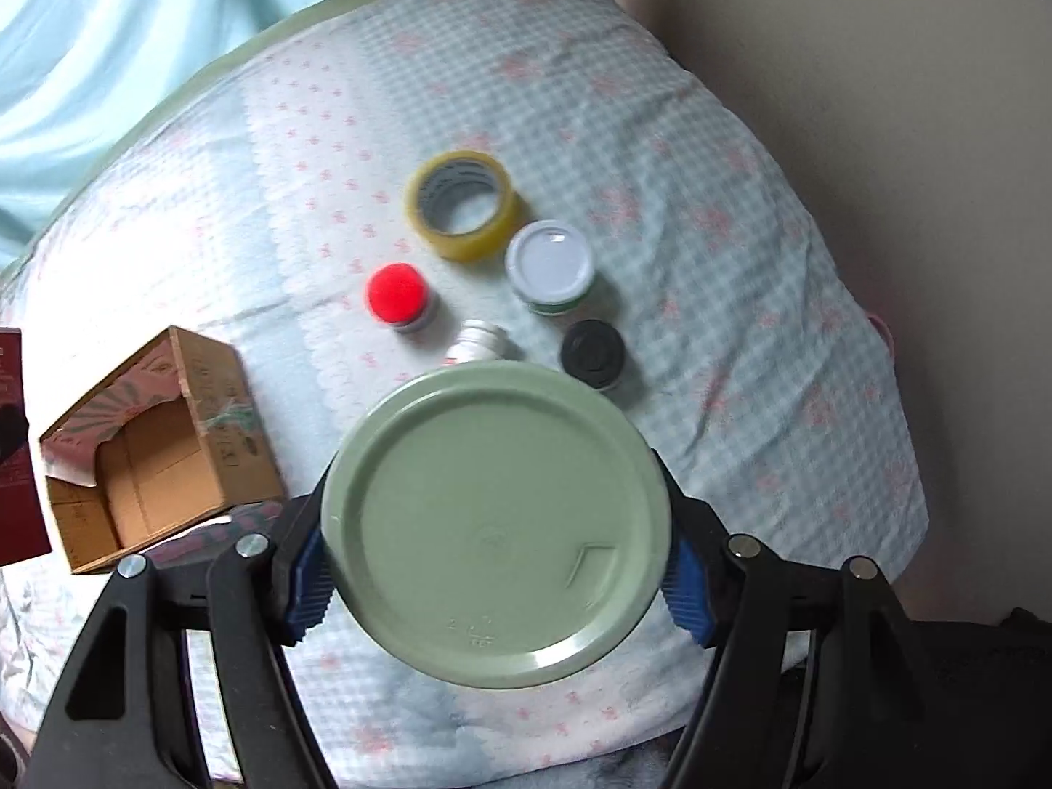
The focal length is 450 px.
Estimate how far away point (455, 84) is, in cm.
44.1
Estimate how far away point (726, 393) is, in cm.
34.2
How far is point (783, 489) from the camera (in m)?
0.314
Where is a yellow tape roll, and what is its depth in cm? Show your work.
Location: (459, 174)
Edge pixels: (412, 224), (512, 186)
Apparent span = sqrt((512 - 412)^2 + (224 - 186)^2) = 107 px
Physical span ≈ 9.3 cm
Distance from the camera = focal length * physical span / apparent span = 450 * 9.3 / 107 = 39.1 cm
